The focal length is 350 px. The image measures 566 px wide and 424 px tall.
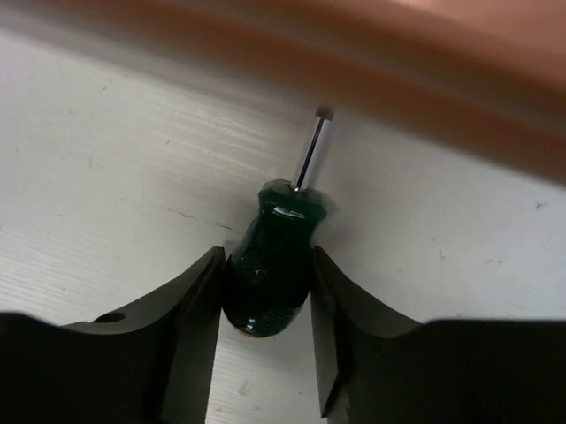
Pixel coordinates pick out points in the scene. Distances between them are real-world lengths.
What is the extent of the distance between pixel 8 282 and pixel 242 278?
0.475ft

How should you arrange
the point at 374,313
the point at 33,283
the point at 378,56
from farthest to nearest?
1. the point at 33,283
2. the point at 378,56
3. the point at 374,313

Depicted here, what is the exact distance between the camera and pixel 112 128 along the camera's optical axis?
0.449 ft

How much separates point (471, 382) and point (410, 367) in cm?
1.1

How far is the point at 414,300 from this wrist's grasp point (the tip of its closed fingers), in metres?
0.068

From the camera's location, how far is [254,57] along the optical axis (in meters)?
0.119

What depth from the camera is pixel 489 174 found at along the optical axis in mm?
126

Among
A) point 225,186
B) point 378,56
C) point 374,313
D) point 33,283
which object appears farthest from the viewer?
point 33,283

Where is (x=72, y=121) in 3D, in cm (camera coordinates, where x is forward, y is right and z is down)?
(13.8, -8.4, -3.9)

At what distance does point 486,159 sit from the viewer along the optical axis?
124 millimetres

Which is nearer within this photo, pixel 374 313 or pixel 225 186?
pixel 374 313

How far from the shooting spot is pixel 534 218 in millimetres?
131

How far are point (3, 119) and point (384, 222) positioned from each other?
0.162 metres

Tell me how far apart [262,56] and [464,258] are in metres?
0.112

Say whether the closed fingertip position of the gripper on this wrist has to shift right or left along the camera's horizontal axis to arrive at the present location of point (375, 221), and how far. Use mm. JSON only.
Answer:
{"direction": "right", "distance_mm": 43}

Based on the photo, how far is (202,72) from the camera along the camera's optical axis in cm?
12.3

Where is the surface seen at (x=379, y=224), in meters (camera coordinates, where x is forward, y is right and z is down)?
(0.140, 0.039, 0.003)

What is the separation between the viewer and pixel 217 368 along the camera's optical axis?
0.191 meters

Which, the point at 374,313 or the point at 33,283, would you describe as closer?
the point at 374,313

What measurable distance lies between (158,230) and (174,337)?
0.092 meters

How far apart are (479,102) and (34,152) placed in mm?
175

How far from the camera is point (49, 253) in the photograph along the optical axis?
170 mm

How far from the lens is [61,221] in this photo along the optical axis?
0.525 feet

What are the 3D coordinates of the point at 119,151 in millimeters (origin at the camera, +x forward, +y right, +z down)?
(141, -67, -27)

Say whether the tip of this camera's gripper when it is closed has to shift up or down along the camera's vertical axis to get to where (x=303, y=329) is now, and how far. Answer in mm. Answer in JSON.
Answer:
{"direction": "down", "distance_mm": 39}

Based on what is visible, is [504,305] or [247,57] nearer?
[247,57]

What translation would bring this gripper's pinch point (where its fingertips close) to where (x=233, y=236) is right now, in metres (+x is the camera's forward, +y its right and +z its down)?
(0.002, -0.015, -0.008)
